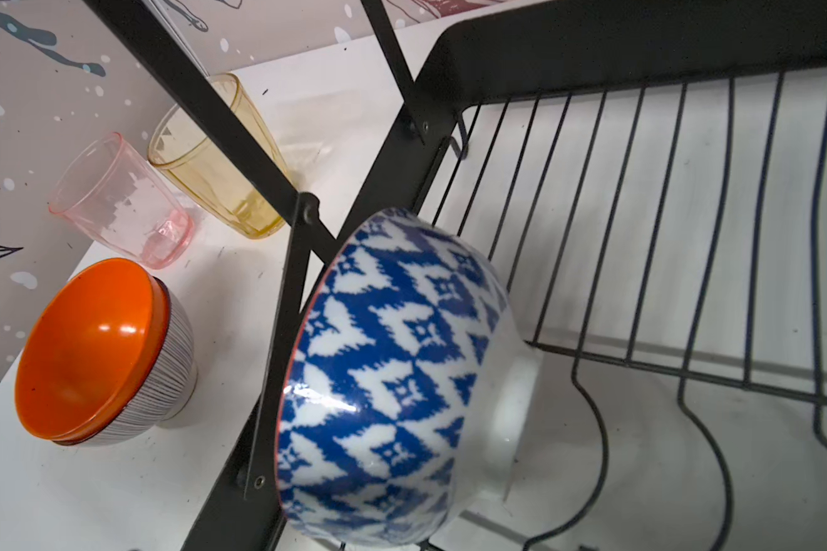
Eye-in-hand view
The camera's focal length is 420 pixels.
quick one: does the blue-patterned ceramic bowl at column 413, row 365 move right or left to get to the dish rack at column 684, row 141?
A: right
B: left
A
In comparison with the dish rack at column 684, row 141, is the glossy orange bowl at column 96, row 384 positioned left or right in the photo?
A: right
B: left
B
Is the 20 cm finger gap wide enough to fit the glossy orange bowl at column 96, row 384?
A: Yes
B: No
A
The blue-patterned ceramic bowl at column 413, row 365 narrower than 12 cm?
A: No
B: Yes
B
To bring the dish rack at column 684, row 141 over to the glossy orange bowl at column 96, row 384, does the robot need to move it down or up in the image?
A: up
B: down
B
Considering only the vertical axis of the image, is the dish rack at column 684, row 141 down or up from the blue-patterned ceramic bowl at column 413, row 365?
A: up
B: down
A
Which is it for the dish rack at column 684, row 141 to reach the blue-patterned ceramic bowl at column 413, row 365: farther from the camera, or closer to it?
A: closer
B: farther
A
